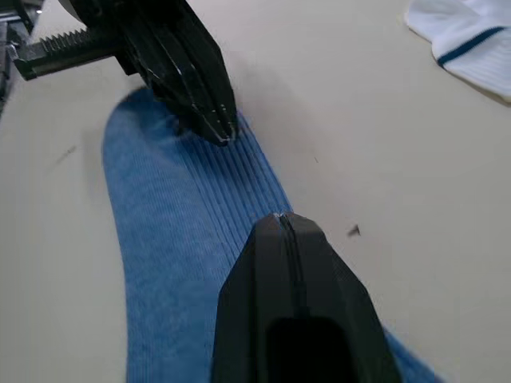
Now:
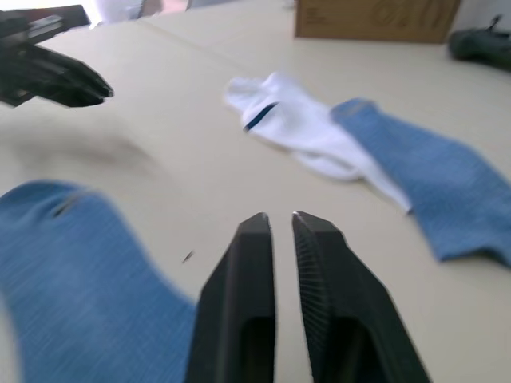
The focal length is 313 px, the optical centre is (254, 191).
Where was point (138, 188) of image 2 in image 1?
[289, 114]
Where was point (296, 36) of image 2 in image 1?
out of view
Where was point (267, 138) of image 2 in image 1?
[474, 79]
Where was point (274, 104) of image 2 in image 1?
[493, 32]
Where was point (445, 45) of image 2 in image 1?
out of view
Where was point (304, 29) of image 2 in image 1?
out of view
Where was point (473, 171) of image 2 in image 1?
out of view
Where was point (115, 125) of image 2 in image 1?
[261, 30]
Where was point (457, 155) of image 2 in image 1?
out of view
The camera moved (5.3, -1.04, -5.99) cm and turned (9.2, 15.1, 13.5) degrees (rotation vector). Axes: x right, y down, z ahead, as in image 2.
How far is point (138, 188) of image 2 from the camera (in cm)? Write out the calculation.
In image 1: (289, 114)
Lens distortion: small
Corrected for the turn = (289, 114) rotated by (-9.2, -15.1, -13.5) degrees = (194, 169)
Parallax in x = 194 − 138 = 56 px
Pixels from centre = 194 − 254 = -60 px
Depth = (focal length × move right − pixels from centre × move ahead) / parallax = (313 × 5.3 − (-60) × (-5.99)) / 56 = (1658.9 − 359.4) / 56 = 1299.5 / 56 = 23.2 cm
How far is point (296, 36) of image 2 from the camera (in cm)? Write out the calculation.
In image 1: out of view, so can't triangulate
Depth ≈ 52.9 cm
